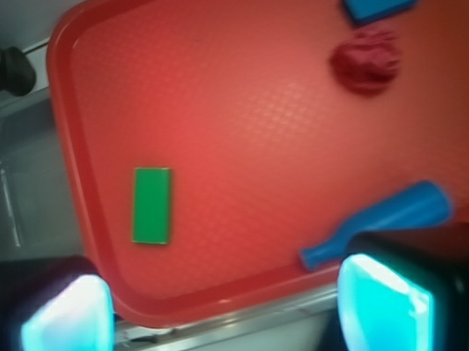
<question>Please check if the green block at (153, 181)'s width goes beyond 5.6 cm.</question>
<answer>No</answer>
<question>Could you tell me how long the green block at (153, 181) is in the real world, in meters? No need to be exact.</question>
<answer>It's about 0.07 m long.</answer>
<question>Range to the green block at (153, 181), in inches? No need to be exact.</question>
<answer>Close to 11 in.</answer>
